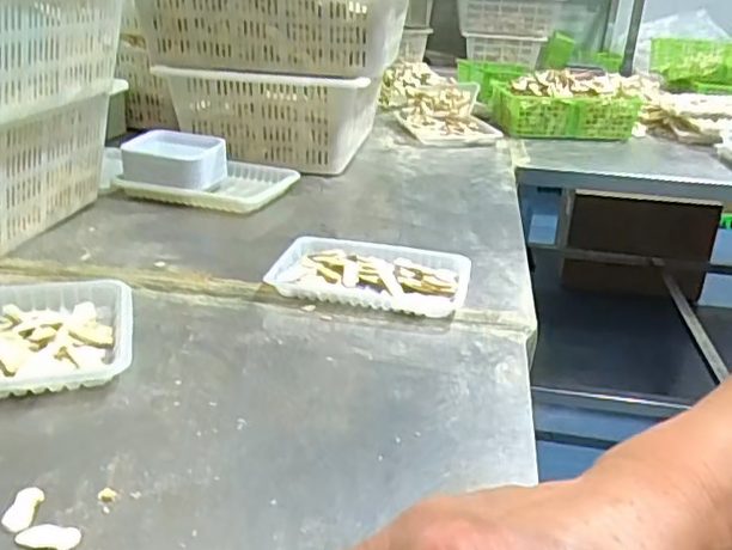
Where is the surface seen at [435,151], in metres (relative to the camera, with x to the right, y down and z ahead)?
(0.162, -0.287, 1.656)

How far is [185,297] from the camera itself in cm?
85.8

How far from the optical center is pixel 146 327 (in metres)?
0.78

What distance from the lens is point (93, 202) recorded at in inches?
46.81

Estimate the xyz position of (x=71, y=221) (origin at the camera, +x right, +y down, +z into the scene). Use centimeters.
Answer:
(-44.9, -8.1, 108.8)

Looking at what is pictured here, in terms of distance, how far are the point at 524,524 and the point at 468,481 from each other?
380 millimetres

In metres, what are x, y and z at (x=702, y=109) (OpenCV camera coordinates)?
(0.882, -0.434, 1.873)

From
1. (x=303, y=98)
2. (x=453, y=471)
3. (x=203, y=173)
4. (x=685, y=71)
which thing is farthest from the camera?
(x=685, y=71)

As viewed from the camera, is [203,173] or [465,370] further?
[203,173]

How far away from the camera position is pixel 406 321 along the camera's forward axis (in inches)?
32.12

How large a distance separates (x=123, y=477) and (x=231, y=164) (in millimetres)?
901

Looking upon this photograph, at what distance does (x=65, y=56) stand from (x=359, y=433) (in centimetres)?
65.9

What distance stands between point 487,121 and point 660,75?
0.65 metres

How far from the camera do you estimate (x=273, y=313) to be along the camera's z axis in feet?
2.72

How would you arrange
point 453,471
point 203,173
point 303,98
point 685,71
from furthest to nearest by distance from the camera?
point 685,71 → point 303,98 → point 203,173 → point 453,471

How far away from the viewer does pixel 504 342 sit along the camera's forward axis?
0.78 meters

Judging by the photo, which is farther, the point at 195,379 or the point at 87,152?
the point at 87,152

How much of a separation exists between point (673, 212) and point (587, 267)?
399 millimetres

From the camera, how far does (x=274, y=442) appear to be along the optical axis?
604mm

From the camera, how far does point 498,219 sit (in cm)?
116.9

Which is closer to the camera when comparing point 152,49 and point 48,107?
point 48,107

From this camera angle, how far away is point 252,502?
0.54 m

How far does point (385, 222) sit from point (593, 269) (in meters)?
1.78
